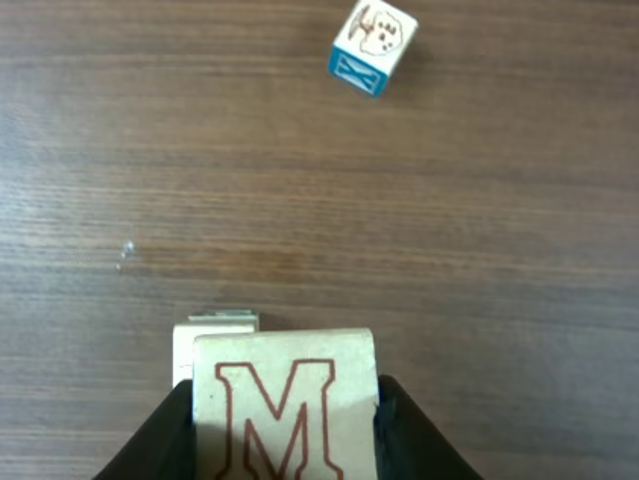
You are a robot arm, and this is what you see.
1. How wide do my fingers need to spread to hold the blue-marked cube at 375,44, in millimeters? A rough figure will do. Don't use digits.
Thirty millimetres
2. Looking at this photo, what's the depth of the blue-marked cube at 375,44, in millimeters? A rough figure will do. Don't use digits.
Two hundred twenty-five millimetres
